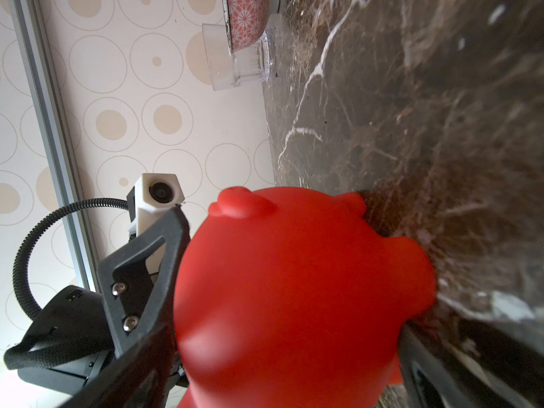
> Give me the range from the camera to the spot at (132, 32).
Maybe 19.2 inches.
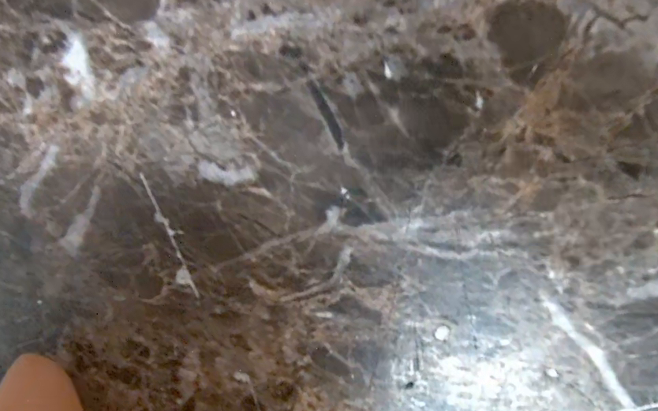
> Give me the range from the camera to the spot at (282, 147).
Maybe 5.4 inches.
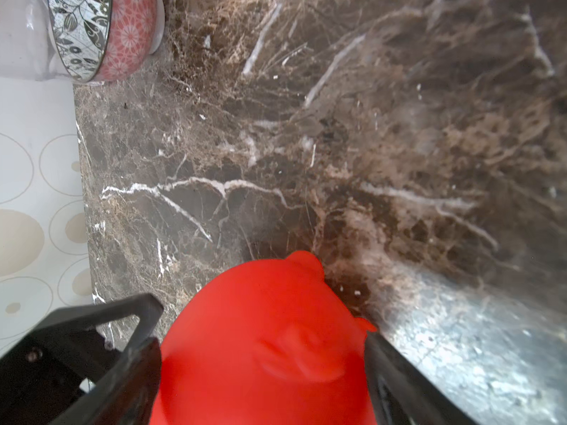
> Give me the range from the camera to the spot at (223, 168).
Maybe 7.3 inches.
